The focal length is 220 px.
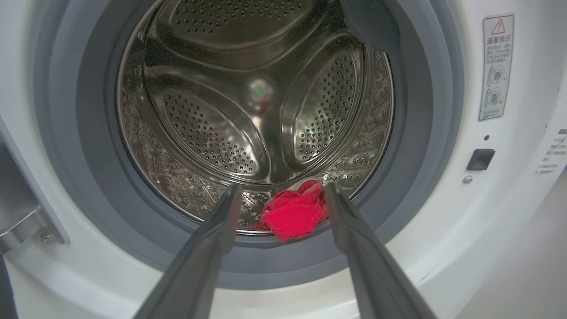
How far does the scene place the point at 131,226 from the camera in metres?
0.192

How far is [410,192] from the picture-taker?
0.682 feet

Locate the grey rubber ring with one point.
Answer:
[88, 177]

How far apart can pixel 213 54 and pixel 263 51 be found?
0.099 m

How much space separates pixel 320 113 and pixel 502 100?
35.8cm

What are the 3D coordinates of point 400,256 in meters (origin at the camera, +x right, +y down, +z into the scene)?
(0.137, 0.120, 0.251)

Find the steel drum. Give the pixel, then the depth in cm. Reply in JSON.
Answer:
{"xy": [248, 110], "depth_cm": 51.4}

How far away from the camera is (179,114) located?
0.491 metres

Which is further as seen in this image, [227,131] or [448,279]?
[227,131]

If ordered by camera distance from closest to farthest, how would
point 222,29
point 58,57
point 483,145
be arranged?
point 58,57, point 483,145, point 222,29

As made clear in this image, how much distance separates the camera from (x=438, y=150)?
18.6cm

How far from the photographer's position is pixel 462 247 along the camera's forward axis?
23.3 centimetres

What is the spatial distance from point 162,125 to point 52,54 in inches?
15.62

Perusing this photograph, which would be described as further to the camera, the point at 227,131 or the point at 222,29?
the point at 227,131

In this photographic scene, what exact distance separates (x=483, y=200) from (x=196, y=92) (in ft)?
1.670

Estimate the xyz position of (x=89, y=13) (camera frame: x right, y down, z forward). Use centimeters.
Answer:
(-11.0, -8.1, 11.5)

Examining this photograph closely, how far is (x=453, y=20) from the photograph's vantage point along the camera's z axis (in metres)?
0.141

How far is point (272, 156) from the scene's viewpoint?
1.850ft

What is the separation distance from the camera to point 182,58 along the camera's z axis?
0.425 m
